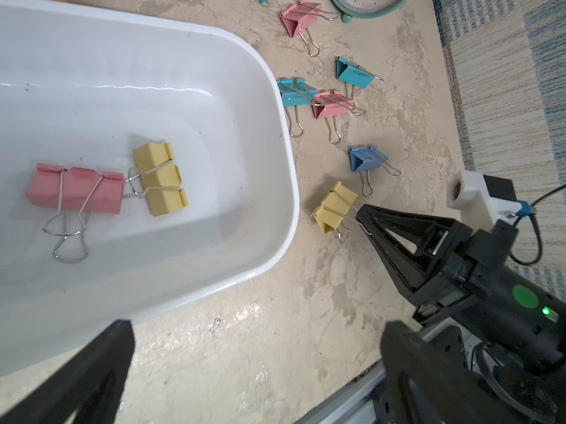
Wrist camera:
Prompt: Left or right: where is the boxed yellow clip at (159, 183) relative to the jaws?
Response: left

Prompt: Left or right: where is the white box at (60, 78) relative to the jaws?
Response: left

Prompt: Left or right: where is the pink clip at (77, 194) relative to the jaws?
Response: left

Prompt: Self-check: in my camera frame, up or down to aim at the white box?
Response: up

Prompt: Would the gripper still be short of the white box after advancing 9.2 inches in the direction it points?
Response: No

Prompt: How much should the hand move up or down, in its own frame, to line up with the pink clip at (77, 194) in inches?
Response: 0.2 up

